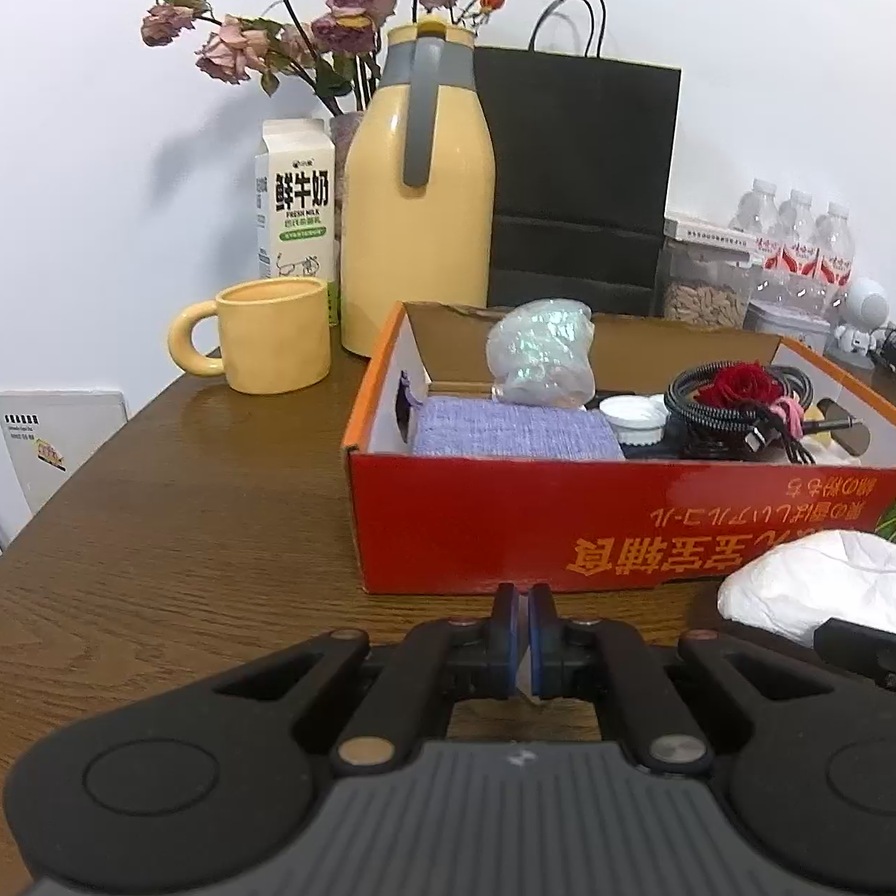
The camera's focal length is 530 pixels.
Prompt: Would a robot that believes the yellow thermos jug is further left than the yellow mug in this view be mistaken?
Response: Yes.

Prompt: Put a dot at the midpoint of the yellow thermos jug and the yellow mug: is the yellow mug to the dot's left or right?
Response: Left.

Prompt: When handing tools across in bottom-to-top image order, which of the yellow mug or the yellow thermos jug passes over first?
Response: The yellow mug.

